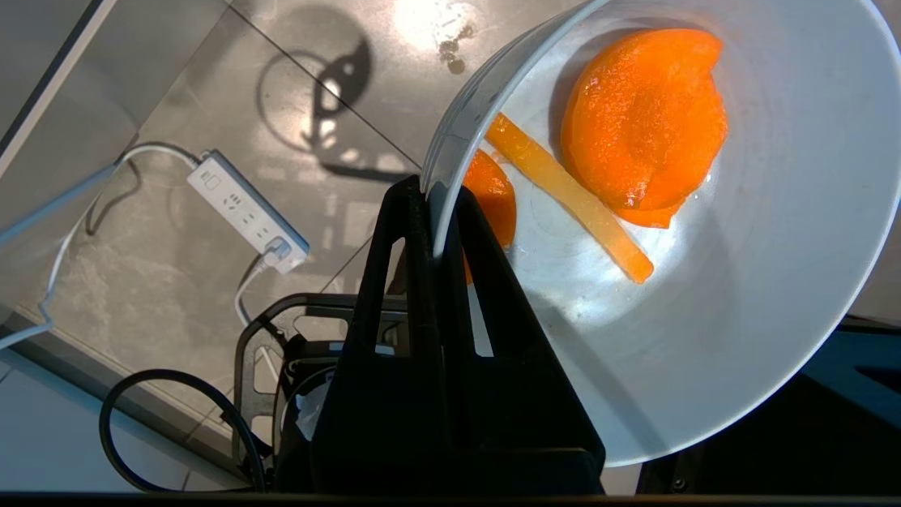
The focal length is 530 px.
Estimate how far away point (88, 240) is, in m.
0.839
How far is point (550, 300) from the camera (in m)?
0.161
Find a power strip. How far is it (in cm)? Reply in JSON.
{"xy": [218, 181], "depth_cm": 78.0}
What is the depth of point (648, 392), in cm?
14.4
